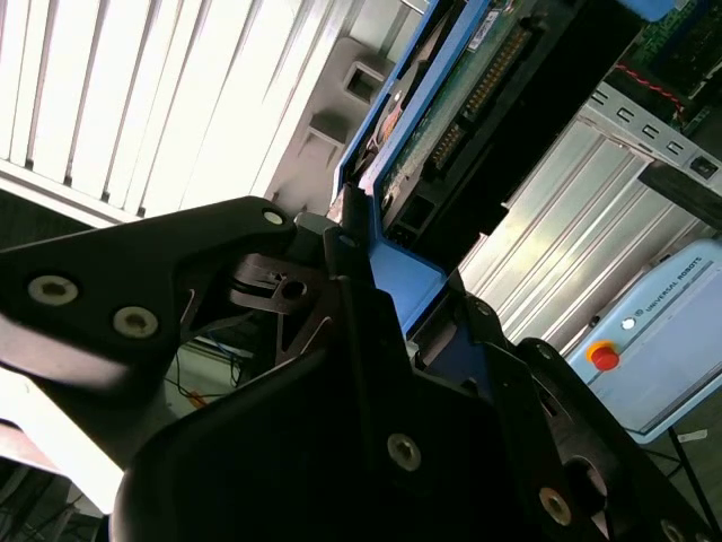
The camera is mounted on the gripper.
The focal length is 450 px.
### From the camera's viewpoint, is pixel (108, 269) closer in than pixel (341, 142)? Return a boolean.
true

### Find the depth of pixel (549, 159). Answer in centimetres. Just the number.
46.4

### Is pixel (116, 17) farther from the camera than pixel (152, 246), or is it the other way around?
pixel (116, 17)

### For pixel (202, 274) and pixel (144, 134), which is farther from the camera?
pixel (144, 134)

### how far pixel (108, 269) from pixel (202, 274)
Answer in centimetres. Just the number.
2.0

